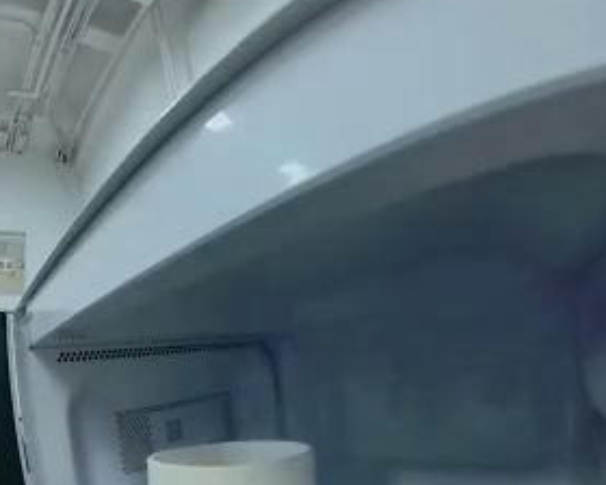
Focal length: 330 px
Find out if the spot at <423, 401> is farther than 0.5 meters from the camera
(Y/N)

N

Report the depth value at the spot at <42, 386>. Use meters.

0.148 meters

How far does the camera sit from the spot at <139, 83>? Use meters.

1.890 meters

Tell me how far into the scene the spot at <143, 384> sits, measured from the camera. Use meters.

0.230 meters

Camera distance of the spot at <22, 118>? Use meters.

2.045 meters

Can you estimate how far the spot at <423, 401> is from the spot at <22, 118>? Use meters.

3.104 meters

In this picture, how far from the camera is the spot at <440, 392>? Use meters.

0.262 meters

